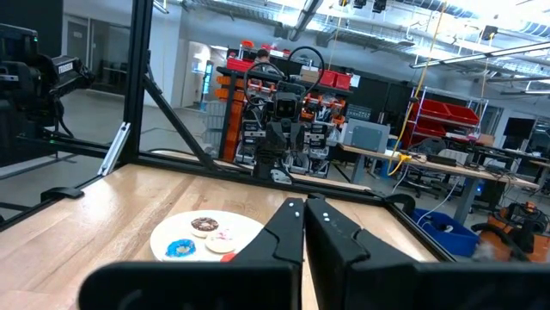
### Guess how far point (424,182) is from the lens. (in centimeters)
361 cm.

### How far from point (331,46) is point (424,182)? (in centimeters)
268 cm.

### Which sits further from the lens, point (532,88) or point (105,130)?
Point (532,88).

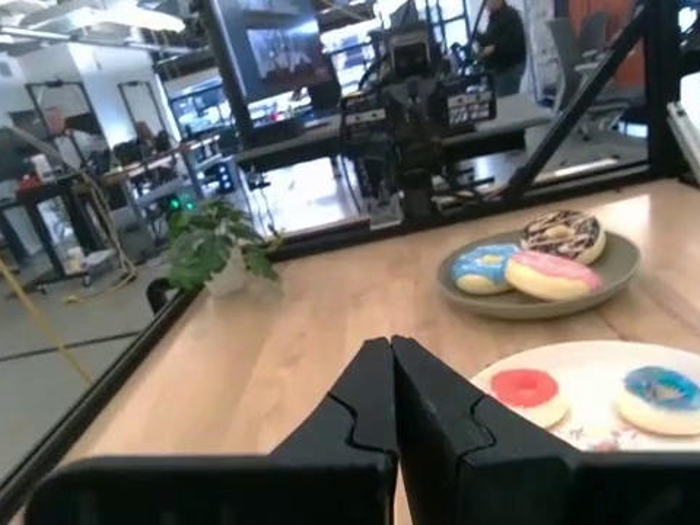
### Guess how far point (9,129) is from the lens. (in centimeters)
418 cm.

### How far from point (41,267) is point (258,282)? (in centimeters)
454 cm.

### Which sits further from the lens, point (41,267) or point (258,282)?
Point (41,267).

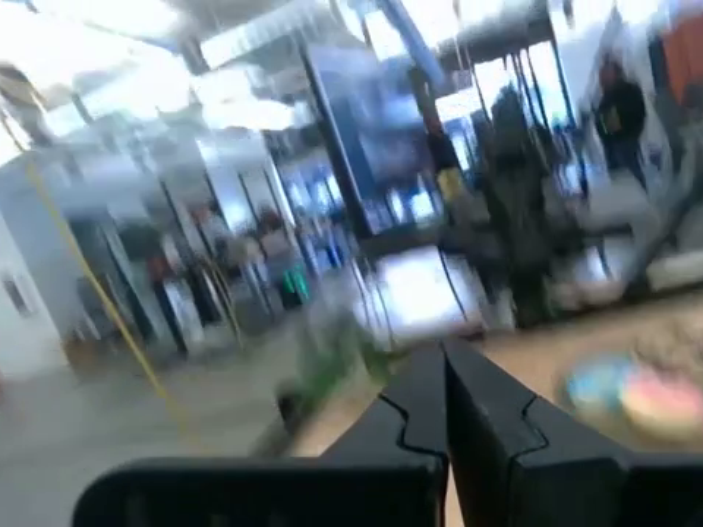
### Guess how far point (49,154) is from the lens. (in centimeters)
444 cm.

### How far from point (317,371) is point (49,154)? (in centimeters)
466 cm.

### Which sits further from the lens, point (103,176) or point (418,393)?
Point (103,176).

